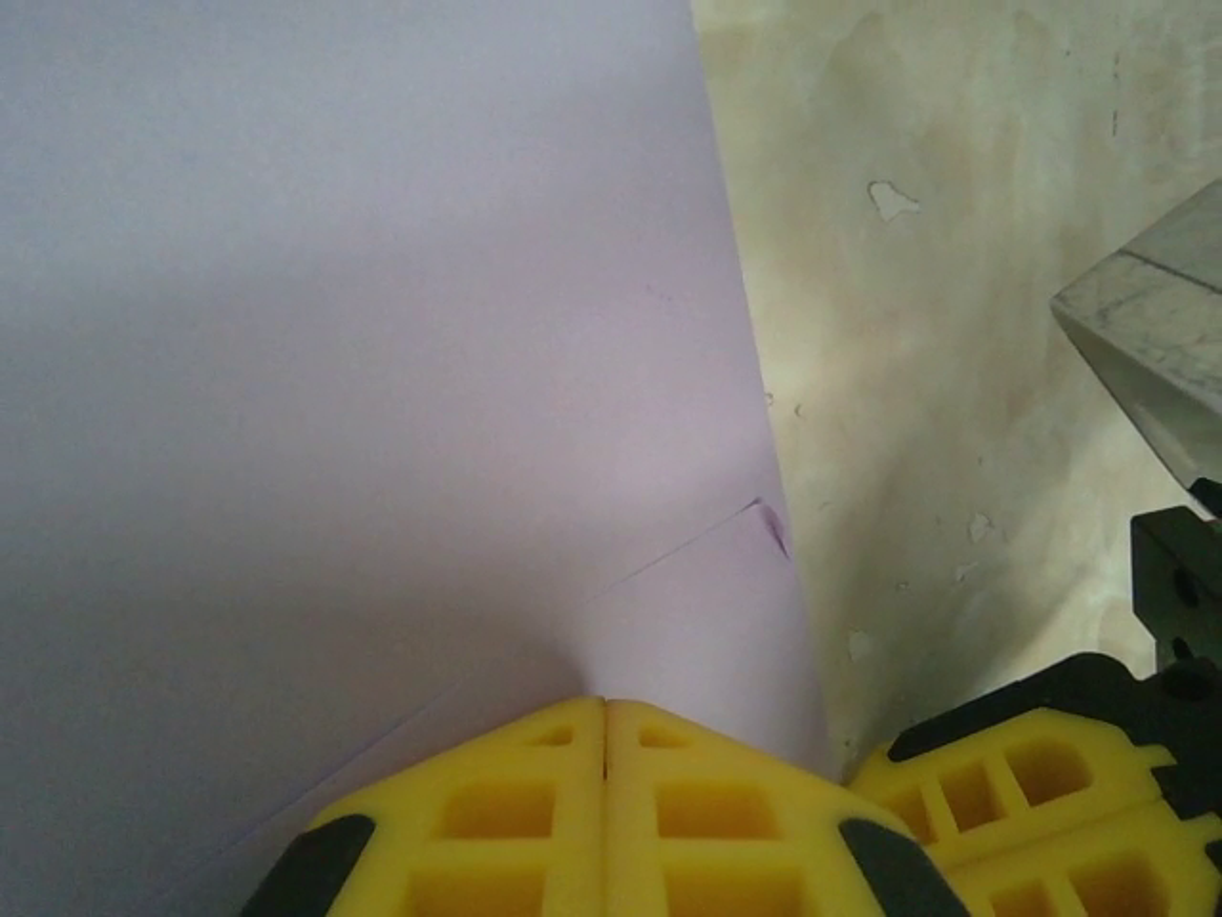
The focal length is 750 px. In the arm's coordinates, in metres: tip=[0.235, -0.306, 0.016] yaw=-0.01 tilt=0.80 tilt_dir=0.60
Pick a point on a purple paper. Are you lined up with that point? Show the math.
Purple paper: pixel (344, 287)
Spot straight below the gripper: (587, 731)
Error right in the picture ~ -0.033 m
Error up in the picture ~ 0.052 m
Picture right, in the arm's axes = (cos(yaw), sin(yaw)) = (cos(-0.01), sin(-0.01)) = (1.000, -0.010)
Picture up, in the arm's axes = (-sin(yaw), cos(yaw)) = (0.010, 1.000)
Move = error right * picture right + error up * picture up = -0.033 * (1.000, -0.010) + 0.052 * (0.010, 1.000) = (-0.032, 0.052) m
New position = tip + move = (0.235, -0.306) + (-0.032, 0.052) = (0.203, -0.254) m
Distance to move = sqrt((-0.032)**2 + 0.052**2) = 0.061 m
Lined up (within 0.02 m)? 0.061 >= 0.02, so no
